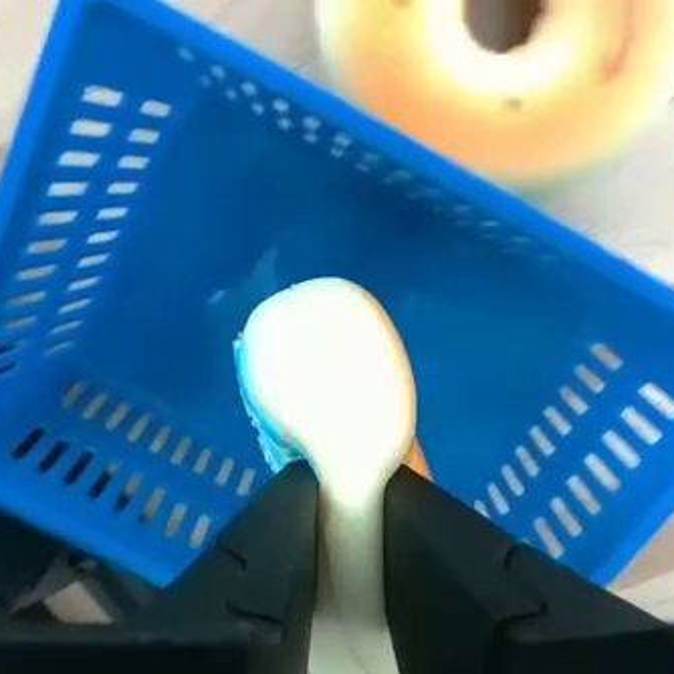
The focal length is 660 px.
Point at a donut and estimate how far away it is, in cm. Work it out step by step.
Location: (529, 109)
Opposite edges: (346, 92), (672, 92)
Size in the image = 672 − 346 = 326 px
True size ≈ 6.8 cm
Distance = focal length × true size / size in the image = 660 × 6.8 / 326 = 13.8 cm
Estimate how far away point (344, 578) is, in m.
0.093
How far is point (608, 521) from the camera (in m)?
0.144
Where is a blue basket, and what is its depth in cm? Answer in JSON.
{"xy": [206, 184], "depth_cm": 17.8}
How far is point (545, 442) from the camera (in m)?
0.180
